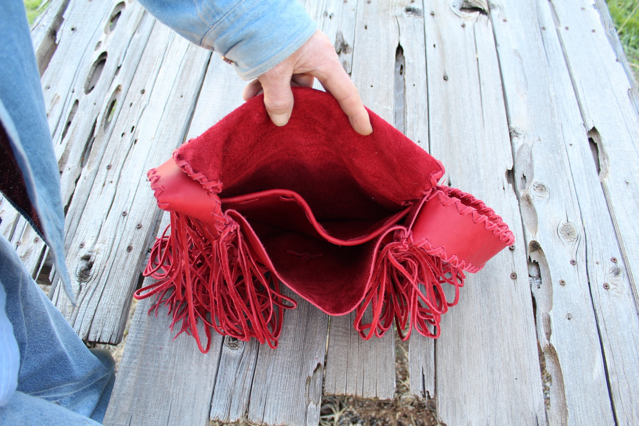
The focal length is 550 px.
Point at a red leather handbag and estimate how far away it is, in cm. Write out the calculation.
Pixel: (311, 225)
Endpoints: (170, 220), (510, 233)
Size in the image = sqrt((510 - 170)**2 + (233 - 220)**2) = 340 px
True size ~ 34.0 cm
Distance from the camera = focal length * true size / size in the image = 550 * 34.0 / 340 = 55.0 cm
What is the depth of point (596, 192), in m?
0.682
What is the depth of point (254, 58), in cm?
45.7
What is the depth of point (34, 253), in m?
0.667
